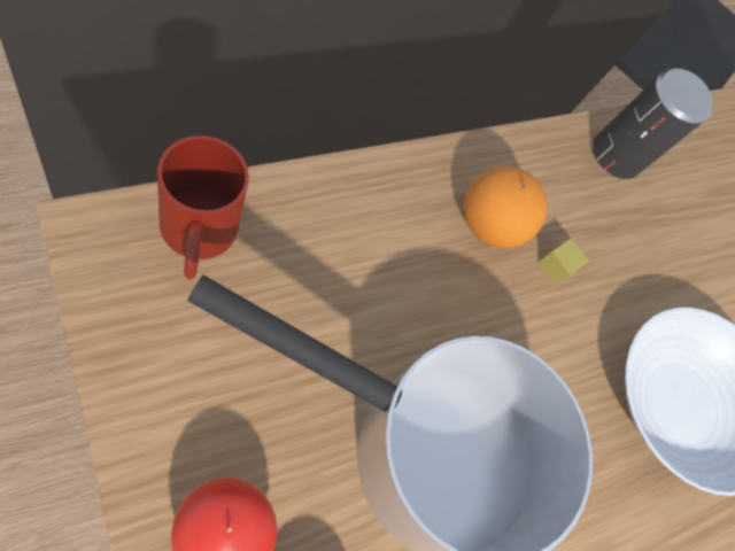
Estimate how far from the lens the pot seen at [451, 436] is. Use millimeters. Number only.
601
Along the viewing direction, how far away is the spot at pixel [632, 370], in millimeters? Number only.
661
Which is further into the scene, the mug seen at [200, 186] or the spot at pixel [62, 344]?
spot at pixel [62, 344]
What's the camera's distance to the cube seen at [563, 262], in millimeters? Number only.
673
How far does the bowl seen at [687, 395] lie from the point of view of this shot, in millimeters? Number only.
684
